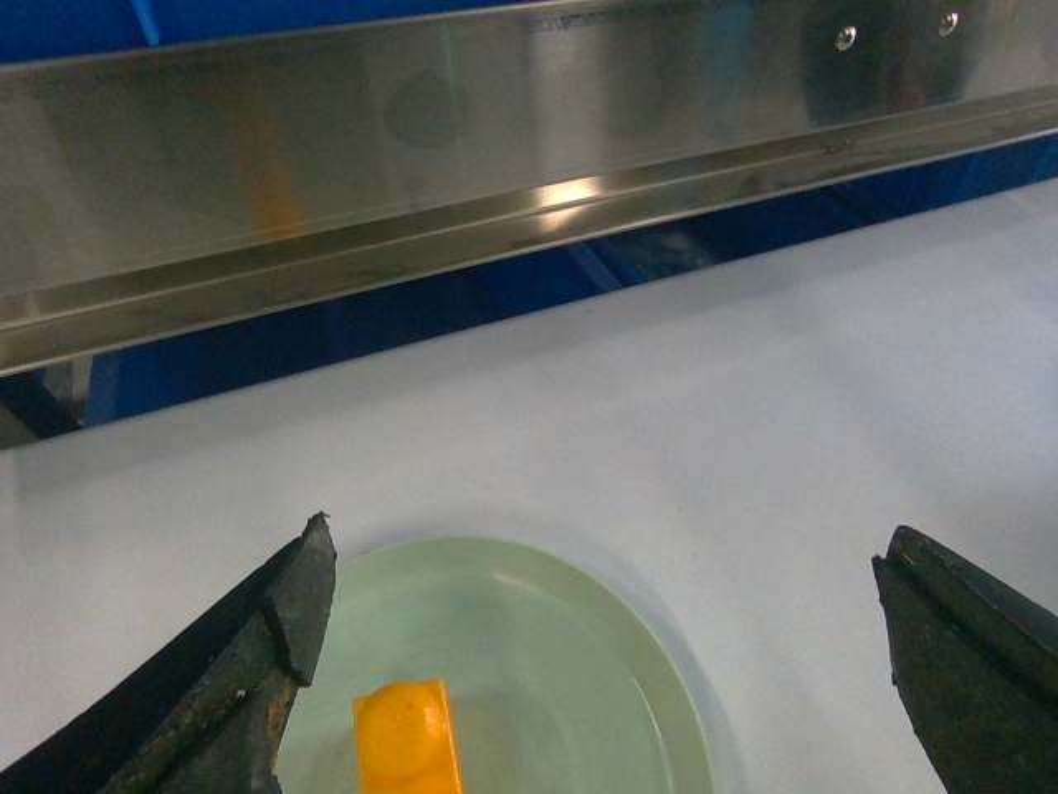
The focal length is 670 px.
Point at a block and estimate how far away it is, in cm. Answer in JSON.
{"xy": [407, 740], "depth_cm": 19.1}
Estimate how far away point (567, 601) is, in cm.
27.3
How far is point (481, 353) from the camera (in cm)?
36.3
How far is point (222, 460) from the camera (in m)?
0.314
